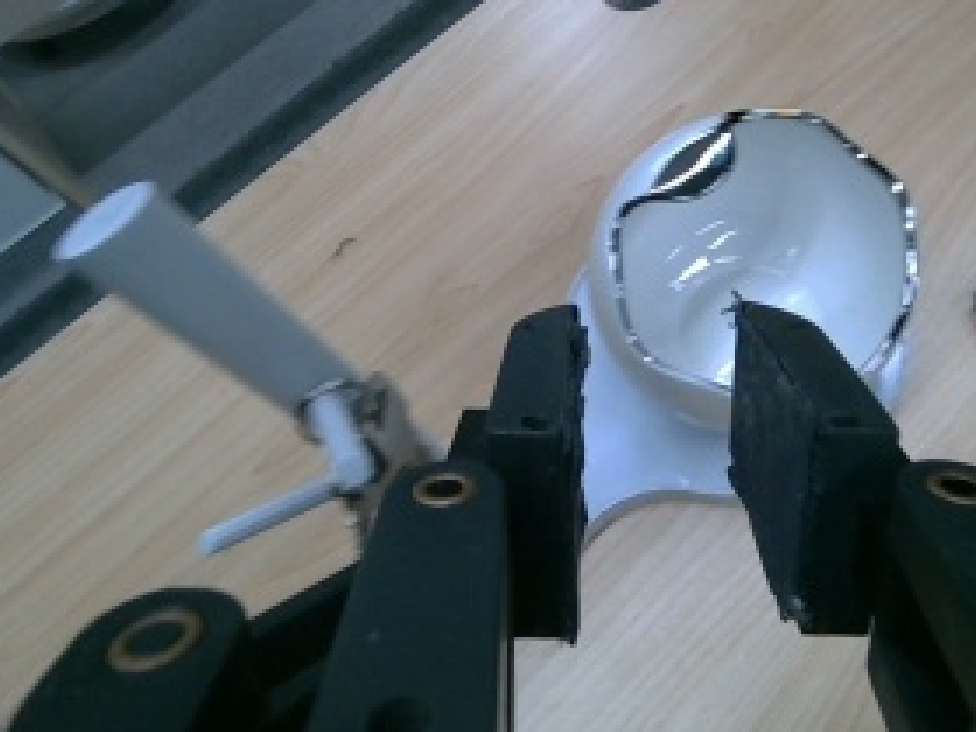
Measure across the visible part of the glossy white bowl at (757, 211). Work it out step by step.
Real size ≈ 13.2 cm
Edge pixels: (590, 294), (915, 238)
Size in the image = sqrt((915 - 590)^2 + (294 - 238)^2) = 330 px
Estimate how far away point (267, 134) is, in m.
1.315
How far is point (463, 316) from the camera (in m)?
0.416
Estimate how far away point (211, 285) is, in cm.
14.9
